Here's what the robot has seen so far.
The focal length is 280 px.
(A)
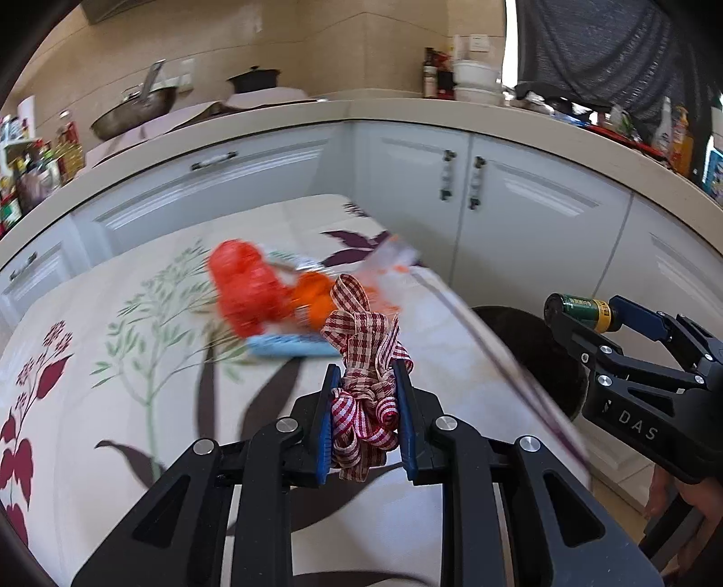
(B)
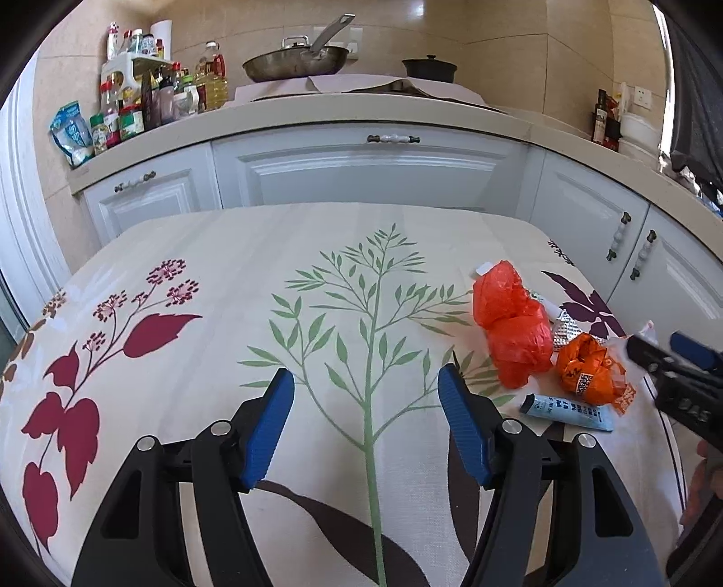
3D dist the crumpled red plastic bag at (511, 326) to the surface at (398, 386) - 8 centimeters
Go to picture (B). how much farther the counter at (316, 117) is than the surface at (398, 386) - 29 centimeters
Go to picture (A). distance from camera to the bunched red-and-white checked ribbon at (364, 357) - 11 centimeters
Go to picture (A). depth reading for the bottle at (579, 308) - 14 centimeters
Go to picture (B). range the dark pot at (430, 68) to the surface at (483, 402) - 95 centimeters
